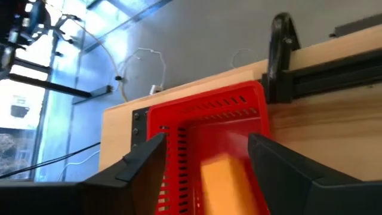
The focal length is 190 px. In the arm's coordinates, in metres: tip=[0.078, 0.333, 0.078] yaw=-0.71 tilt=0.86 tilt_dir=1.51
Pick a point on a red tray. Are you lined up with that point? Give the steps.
Red tray: at (179, 119)
Where the gripper would land if it went straight down: (258, 152)
Offset right in the image ~ -0.069 m
Offset up in the image ~ 0.036 m
Image right, in the arm's axes = (cos(yaw), sin(yaw)) = (cos(-0.71), sin(-0.71)) = (0.758, -0.652)
Image up, in the arm's axes = (-sin(yaw), cos(yaw)) = (0.652, 0.758)
Move = offset right * image right + offset up * image up = -0.069 * (0.758, -0.652) + 0.036 * (0.652, 0.758) = (-0.029, 0.072) m
Target = tip + move = (0.078, 0.333) + (-0.029, 0.072) = (0.049, 0.405) m
Length of the move = sqrt((-0.029)**2 + 0.072**2) = 0.078 m
Lined up (within 0.02 m)? 0.078 >= 0.02, so no
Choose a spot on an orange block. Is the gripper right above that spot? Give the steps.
Orange block: at (226, 182)
Where the gripper would land if it went straight down: (258, 152)
Offset right in the image ~ -0.025 m
Offset up in the image ~ -0.025 m
Image right, in the arm's axes = (cos(yaw), sin(yaw)) = (cos(-0.71), sin(-0.71)) = (0.758, -0.652)
Image up, in the arm's axes = (-sin(yaw), cos(yaw)) = (0.652, 0.758)
Move = offset right * image right + offset up * image up = -0.025 * (0.758, -0.652) + (-0.025) * (0.652, 0.758) = (-0.035, -0.003) m
Target = tip + move = (0.078, 0.333) + (-0.035, -0.003) = (0.043, 0.330) m
Length of the move = sqrt((-0.035)**2 + (-0.003)**2) = 0.035 m
Lined up (within 0.02 m)? 0.035 >= 0.02, so no
